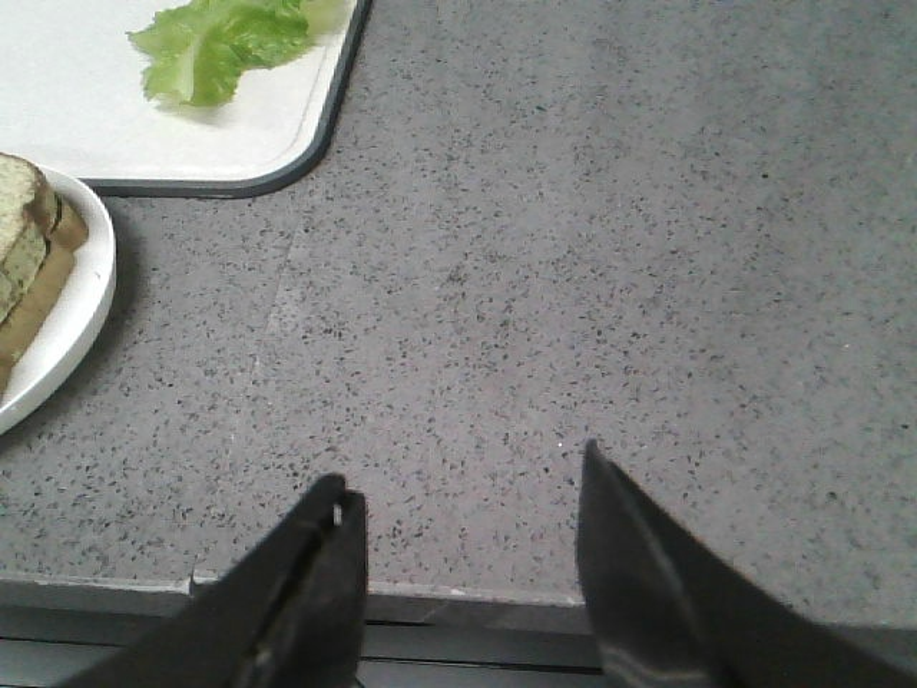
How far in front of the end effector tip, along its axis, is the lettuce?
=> around 34.8 centimetres
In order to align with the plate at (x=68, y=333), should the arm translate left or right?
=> left
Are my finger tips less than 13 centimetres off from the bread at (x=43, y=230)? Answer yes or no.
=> no
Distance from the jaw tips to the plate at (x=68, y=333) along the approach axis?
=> around 19.6 centimetres
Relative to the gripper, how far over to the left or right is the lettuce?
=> left by 15.3 centimetres
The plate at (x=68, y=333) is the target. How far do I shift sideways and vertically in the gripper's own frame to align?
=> left by 17.6 centimetres, down by 4.3 centimetres
